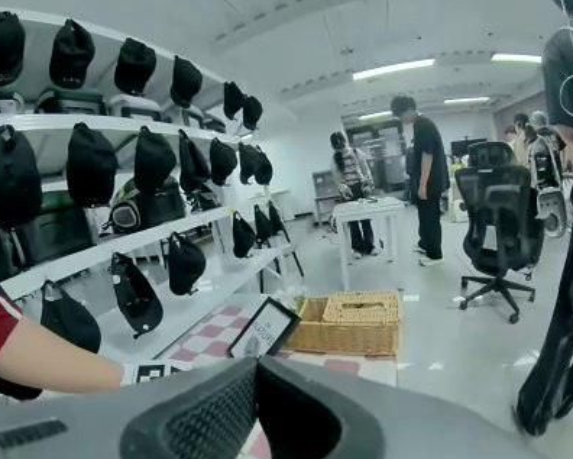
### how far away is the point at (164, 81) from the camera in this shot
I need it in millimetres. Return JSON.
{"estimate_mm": 999}

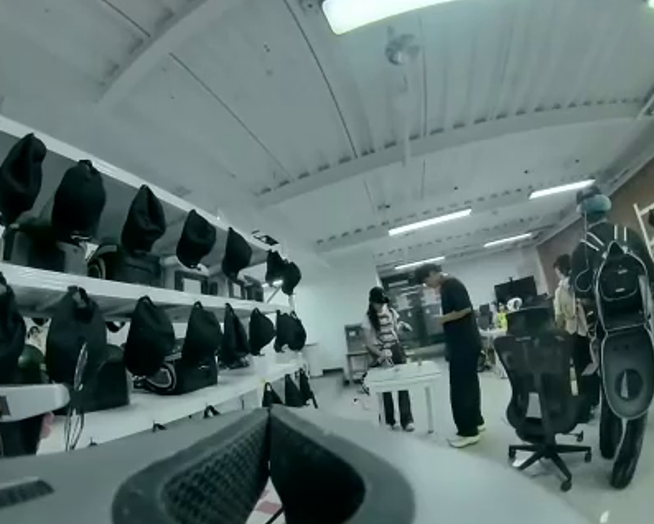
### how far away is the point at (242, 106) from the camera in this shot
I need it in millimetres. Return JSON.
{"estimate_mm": 1654}

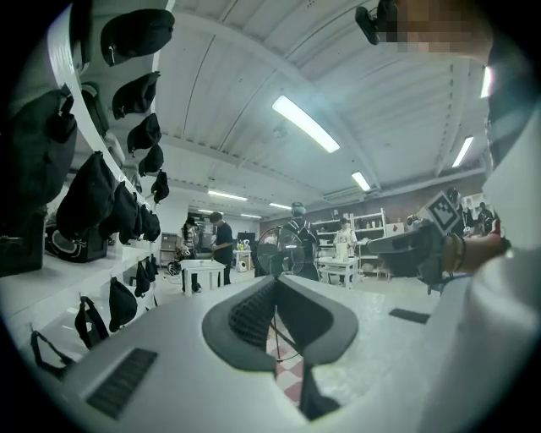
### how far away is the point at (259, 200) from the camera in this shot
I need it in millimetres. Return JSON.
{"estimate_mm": 4979}

